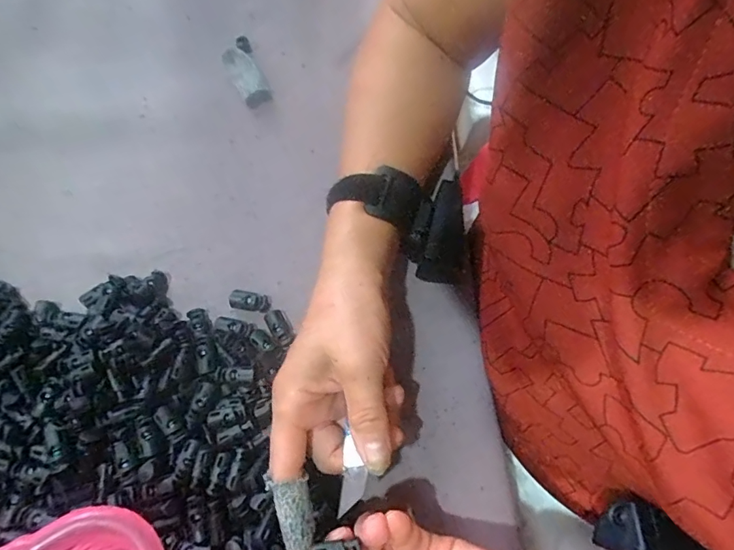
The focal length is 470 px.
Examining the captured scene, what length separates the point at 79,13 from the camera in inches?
16.44

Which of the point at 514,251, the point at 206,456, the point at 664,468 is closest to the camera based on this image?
the point at 664,468

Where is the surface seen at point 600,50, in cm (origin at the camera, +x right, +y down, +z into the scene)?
(9.9, -9.5, 20.2)

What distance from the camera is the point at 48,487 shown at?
30.3cm

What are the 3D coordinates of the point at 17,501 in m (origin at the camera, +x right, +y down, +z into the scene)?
(-0.228, 0.148, 0.300)

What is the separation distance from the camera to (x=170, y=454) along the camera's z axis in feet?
1.008

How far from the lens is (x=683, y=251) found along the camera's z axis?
0.617 feet

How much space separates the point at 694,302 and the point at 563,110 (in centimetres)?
9.9

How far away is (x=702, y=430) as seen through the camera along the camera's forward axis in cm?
18.7

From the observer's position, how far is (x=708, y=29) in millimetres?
161

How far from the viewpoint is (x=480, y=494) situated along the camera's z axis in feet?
1.054

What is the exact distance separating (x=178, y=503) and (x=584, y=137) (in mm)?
316

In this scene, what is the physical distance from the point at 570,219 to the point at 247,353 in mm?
227

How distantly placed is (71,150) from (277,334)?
24.2cm

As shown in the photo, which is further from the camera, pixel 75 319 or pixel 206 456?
pixel 75 319

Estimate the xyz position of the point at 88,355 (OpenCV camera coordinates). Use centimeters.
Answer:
(-19.4, 5.6, 32.2)

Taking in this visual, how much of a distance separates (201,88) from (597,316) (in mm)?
359

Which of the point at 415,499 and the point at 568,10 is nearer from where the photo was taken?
the point at 568,10

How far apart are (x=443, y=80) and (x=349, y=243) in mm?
135

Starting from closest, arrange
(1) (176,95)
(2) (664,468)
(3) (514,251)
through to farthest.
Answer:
(2) (664,468) < (3) (514,251) < (1) (176,95)

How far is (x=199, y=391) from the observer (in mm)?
320

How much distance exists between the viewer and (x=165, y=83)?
408 millimetres

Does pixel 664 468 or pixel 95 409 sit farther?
pixel 95 409
